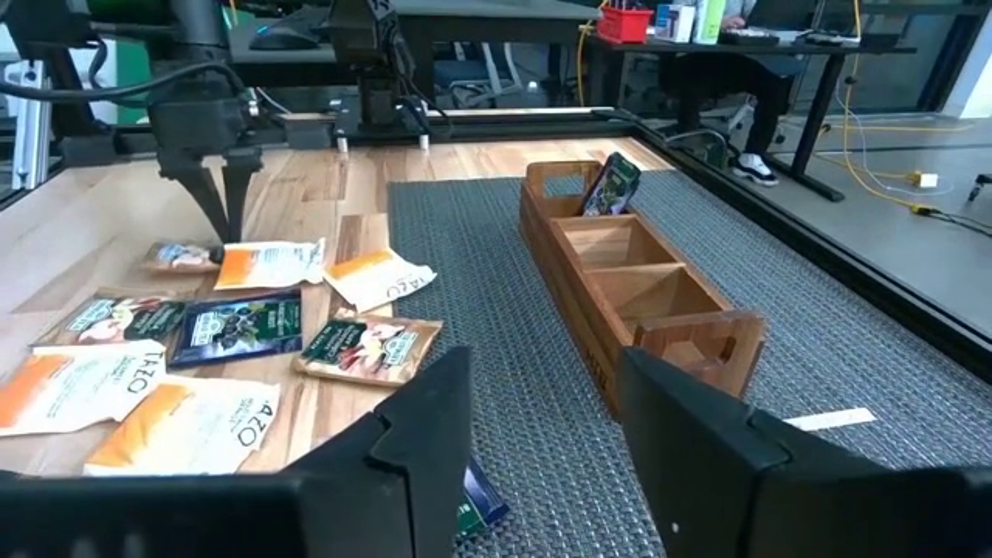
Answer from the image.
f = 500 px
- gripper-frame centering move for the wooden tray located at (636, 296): right by 77mm, down by 72mm
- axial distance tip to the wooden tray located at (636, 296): 213mm
